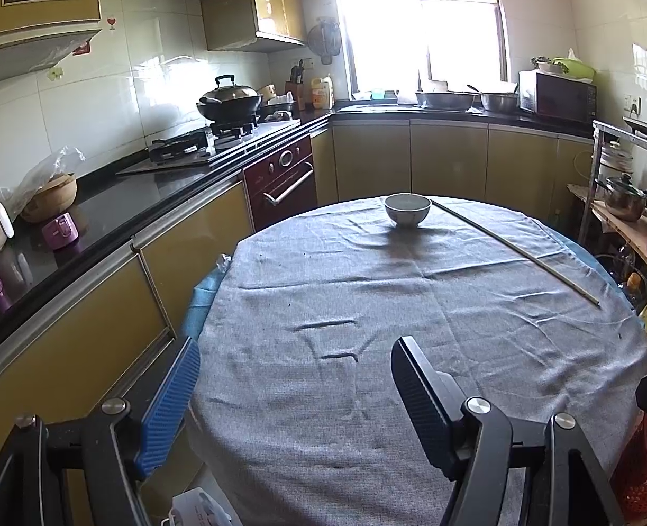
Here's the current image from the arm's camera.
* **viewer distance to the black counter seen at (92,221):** 55.0 cm
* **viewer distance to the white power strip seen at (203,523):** 51.2 cm
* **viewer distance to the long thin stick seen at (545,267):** 56.3 cm
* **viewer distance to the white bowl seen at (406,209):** 77.7 cm
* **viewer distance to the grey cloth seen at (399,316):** 50.3 cm
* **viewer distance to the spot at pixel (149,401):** 7.1 cm
